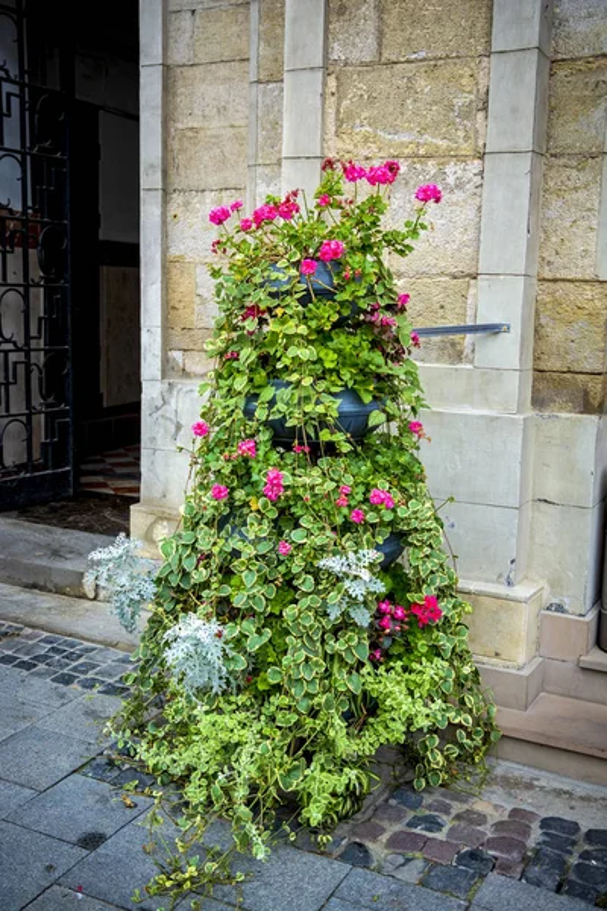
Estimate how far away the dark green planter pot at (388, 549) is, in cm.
374.0
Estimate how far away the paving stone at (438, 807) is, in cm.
374.2
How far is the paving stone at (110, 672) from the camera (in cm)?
483.0
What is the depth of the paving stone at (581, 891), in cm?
322.9
